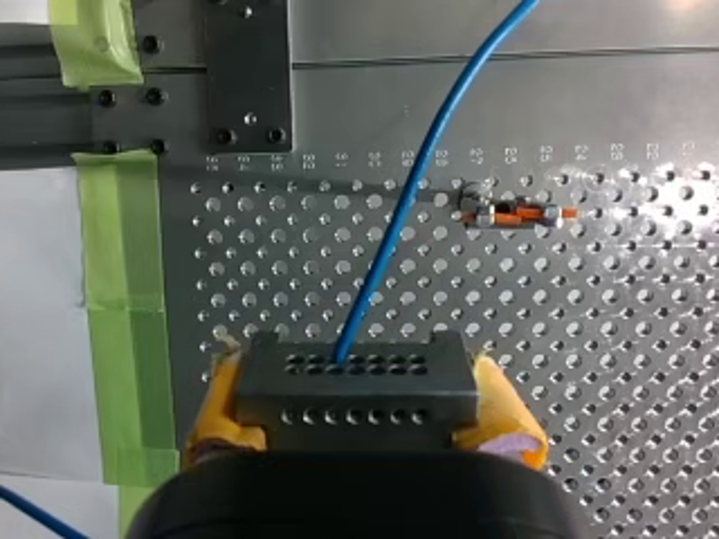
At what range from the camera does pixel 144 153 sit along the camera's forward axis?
16.28 inches

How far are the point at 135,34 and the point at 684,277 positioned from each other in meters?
0.356

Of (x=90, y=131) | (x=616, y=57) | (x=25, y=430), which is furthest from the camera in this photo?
(x=25, y=430)

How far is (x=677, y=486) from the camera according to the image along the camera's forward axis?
0.425 meters

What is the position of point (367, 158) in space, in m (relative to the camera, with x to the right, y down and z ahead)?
(0.005, -0.067, 0.408)

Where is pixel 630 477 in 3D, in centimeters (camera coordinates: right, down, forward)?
(16.9, 13.0, 42.6)

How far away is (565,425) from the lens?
1.395 feet

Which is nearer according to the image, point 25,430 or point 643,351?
point 643,351

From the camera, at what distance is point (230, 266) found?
0.421m

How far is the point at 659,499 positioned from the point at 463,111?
27.1cm

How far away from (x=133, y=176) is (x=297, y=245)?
0.360 ft

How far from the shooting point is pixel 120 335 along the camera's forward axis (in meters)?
0.431

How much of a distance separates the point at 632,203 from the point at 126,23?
316 mm

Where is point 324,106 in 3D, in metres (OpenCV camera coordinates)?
(-0.021, -0.097, 0.405)

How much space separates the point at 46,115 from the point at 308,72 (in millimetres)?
166

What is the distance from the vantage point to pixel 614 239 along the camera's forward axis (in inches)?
15.99

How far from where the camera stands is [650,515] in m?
0.428

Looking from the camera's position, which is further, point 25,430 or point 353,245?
point 25,430

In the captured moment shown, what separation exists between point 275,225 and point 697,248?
9.90 inches

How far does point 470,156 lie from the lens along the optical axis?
0.404m

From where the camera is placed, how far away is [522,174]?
15.89 inches

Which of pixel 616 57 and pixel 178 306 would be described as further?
pixel 178 306

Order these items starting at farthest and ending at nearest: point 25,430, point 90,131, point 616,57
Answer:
point 25,430 → point 90,131 → point 616,57
